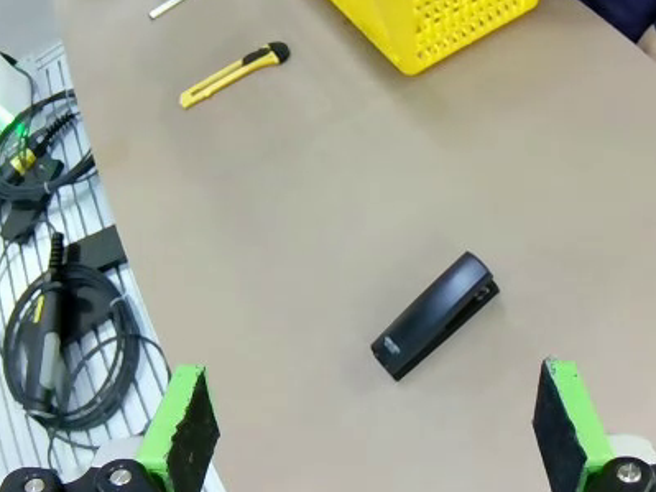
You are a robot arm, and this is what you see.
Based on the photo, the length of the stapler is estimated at 11 centimeters.
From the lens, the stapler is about 46 centimeters away.
